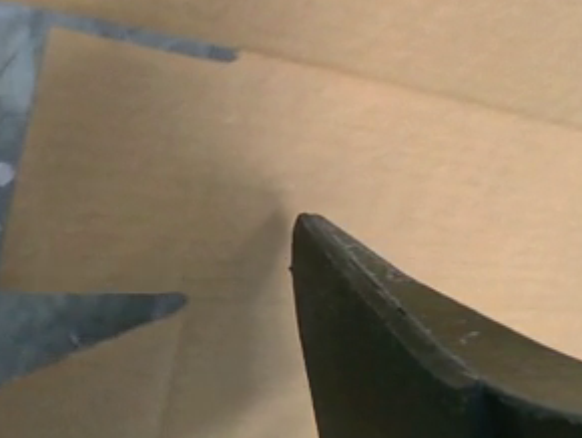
The spot at pixel [482, 320] is how far from the camera?
1: 0.25 m 2: 0.07 m 3: 0.16 m 4: 0.10 m
4
What distance separates the spot at pixel [65, 57] from the spot at pixel [384, 125]?
1: 0.02 m 2: 0.14 m 3: 0.04 m 4: 0.07 m
4
Distance of the spot at pixel [65, 57] from the lens?
1: 0.03 m 2: 0.06 m 3: 0.01 m 4: 0.12 m
4
Quick one: depth of the spot at pixel [123, 55]?
1: 0.24 m 2: 0.86 m 3: 0.13 m 4: 0.45 m
3
